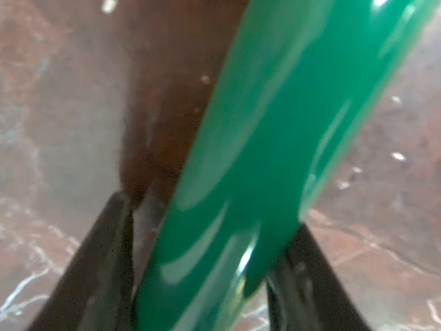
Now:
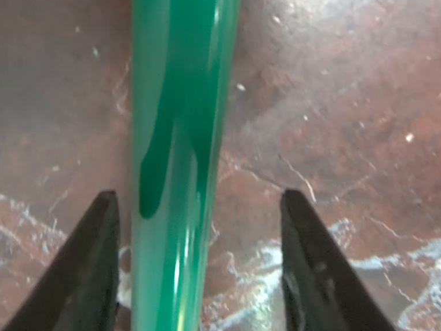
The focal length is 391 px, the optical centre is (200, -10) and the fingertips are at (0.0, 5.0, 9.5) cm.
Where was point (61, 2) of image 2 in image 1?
[189, 46]
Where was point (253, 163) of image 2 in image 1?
[395, 242]
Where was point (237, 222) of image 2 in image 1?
[361, 303]
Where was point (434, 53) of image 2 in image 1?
out of view
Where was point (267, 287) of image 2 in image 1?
out of view
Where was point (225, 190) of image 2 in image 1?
[352, 268]
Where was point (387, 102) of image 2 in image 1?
out of view
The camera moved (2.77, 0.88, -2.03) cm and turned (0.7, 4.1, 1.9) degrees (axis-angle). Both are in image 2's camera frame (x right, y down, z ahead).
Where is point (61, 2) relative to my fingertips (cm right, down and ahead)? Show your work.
Match in image 1: (189, 46)
Lens distortion: small
With the camera's turn undone = (189, 46) rotated by (-0.7, -4.1, -1.9) degrees = (163, 52)
Disparity in x = 163 − 61 = 102 px
Pixels from centre = 163 − 200 = -37 px
Depth = (focal length × move right − pixels from centre × move ahead) ÷ disparity = (391 × 2.77 − (-37) × (-2.03)) ÷ 102 = (1083.07 − 75.11) ÷ 102 = 1007.96 ÷ 102 = 9.9 cm
Right of the camera = (x − centre x) × depth ÷ focal length = (61 − 200) × 9.9 ÷ 391 = -3.5 cm
Down from the camera = (y − centre y) × depth ÷ focal length = (2 − (-10)) × 9.9 ÷ 391 = 0.3 cm
From the fingertips = (right, down, depth) − fingertips = (-3.5, 0.3, 9.9) − (0.0, 5.0, 9.5) = (-3.5, -4.7, 0.4) cm
If I closed now, would that point be between the fingertips? no
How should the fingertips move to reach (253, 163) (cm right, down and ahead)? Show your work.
Match in image 1: (395, 242)
Lens distortion: small
With the camera's turn undone = (395, 242) rotated by (-0.7, -4.1, -1.9) degrees = (371, 234)
Disparity in x = 371 − 253 = 118 px
Pixels from centre = 371 − 200 = 171 px
Depth = (focal length × move right − pixels from centre × move ahead) ÷ disparity = (391 × 2.77 − 171 × (-2.03)) ÷ 118 = (1083.07 − (-347.13)) ÷ 118 = 1430.2 ÷ 118 = 12.1 cm
Right of the camera ≈ 1.6 cm
Down from the camera ≈ 5.0 cm
From the fingertips = (right, down, depth) − fingertips = (1.6, 5.0, 12.1) − (0.0, 5.0, 9.5) = (1.6, 0.0, 2.6) cm
If I closed now, would that point be between the fingertips? no
